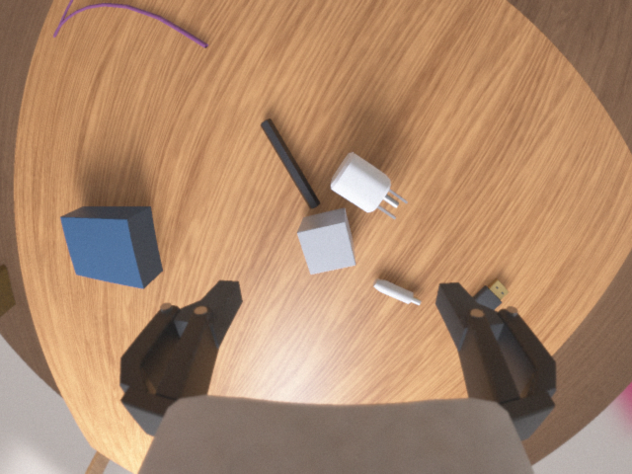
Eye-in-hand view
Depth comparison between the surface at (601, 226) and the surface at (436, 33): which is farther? I'd go with the surface at (601, 226).
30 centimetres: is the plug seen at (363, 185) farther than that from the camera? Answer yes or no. no
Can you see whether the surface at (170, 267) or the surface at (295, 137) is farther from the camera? The surface at (170, 267) lies farther out.
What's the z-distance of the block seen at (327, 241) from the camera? Looks like 17.7 centimetres.
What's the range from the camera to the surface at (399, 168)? Close to 18.5 centimetres.
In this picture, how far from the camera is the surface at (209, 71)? Somewhere near 16.9 centimetres.
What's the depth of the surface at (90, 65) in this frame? That's 16.7 centimetres.
